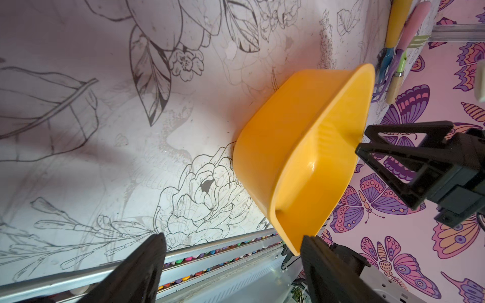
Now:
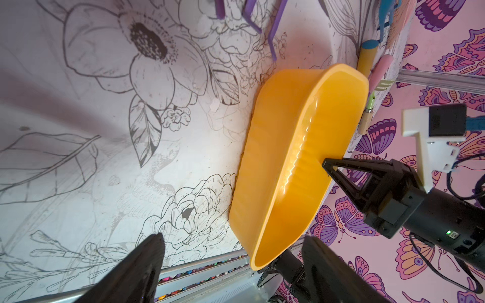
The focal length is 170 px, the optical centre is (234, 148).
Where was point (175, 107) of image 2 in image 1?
[185, 49]
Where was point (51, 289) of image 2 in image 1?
[65, 266]
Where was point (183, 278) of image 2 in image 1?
[206, 259]
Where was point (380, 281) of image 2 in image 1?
[414, 261]
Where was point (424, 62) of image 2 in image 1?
[464, 14]
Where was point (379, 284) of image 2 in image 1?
[413, 265]
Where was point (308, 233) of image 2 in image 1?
[330, 216]
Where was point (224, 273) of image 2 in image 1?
[248, 255]
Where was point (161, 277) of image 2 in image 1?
[183, 257]
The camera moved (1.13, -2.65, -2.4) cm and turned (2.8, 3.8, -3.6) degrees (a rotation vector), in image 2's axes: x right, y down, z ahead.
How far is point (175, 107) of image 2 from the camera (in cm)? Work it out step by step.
Match in image 1: (185, 49)
Lens distortion: small, but non-square pixels can throw off triangulation
Estimated depth: about 13.4 cm
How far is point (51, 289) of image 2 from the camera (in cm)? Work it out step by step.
Match in image 1: (65, 266)
Lens distortion: small, but non-square pixels can throw off triangulation
Estimated depth: about 12.7 cm
